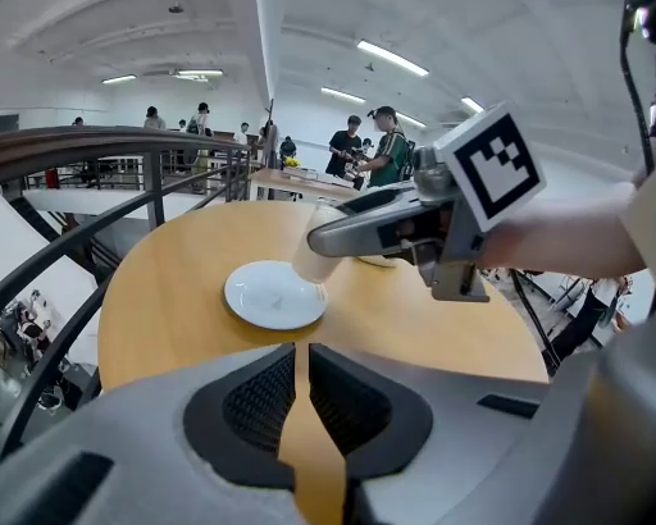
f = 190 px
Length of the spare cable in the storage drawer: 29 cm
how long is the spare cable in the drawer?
The spare cable is 29 cm long.
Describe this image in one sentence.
A wrist-view fisheye shot shows a round wooden table with a white plate, a second gripper holding a pale cup, and people standing behind a railing in a white-walled indoor space.
What depth does the camera see pixel (424, 105) at?
Approximately 4358 mm.
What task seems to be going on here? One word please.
Manipulation
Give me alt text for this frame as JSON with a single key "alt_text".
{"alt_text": "Gripper camera view of a round wooden table with a white plate, while another gripper with a black-and-white marker holds a pale cup."}
Of pixel (472, 284) and pixel (422, 136), is the latter farther from the camera? Reply YES or NO.
YES.
